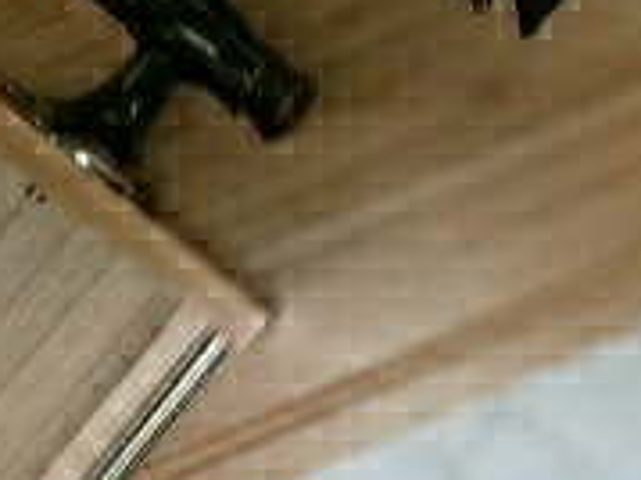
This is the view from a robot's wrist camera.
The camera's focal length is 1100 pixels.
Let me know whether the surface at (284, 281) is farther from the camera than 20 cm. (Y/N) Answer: Y
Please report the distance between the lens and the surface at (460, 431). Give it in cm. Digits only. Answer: 39.3
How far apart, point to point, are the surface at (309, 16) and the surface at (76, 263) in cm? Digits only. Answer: 12.0
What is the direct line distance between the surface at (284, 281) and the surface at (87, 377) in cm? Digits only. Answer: 7.5
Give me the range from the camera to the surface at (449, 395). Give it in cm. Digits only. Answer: 39.0
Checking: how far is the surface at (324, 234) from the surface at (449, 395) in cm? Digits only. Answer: 7.1
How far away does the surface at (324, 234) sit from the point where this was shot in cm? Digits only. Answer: 39.1
